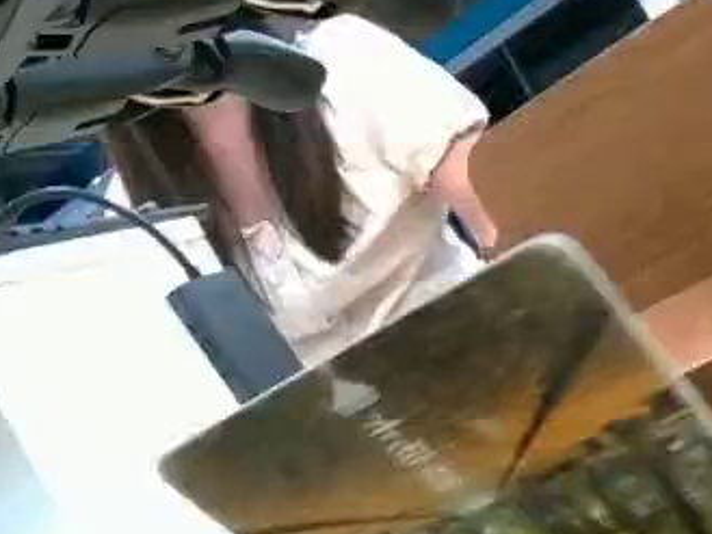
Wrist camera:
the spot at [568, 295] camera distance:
7.5 cm
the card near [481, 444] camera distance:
8.7 cm
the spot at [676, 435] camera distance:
8.0 cm
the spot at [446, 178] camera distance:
83.1 cm
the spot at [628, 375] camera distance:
7.8 cm
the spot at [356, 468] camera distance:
9.4 cm
